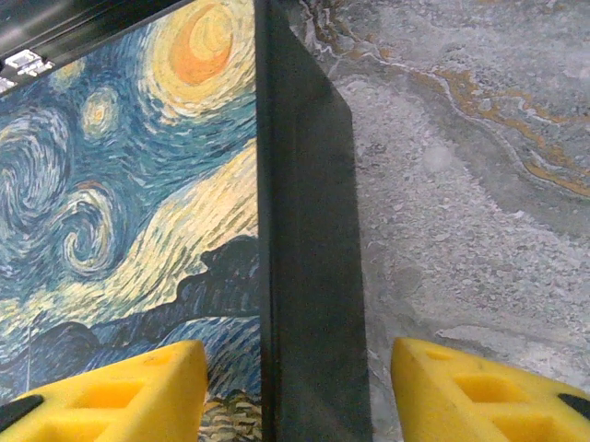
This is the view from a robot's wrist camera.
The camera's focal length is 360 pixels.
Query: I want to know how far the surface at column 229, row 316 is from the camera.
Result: Roughly 9.2 centimetres from the viewpoint.
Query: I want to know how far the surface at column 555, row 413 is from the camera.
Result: Roughly 5.8 centimetres from the viewpoint.
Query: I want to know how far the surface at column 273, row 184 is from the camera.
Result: Roughly 9.3 centimetres from the viewpoint.
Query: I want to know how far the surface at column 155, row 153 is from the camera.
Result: Roughly 11.4 centimetres from the viewpoint.
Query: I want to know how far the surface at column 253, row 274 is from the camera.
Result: Roughly 9.0 centimetres from the viewpoint.
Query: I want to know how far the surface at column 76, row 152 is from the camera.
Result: Roughly 13.4 centimetres from the viewpoint.
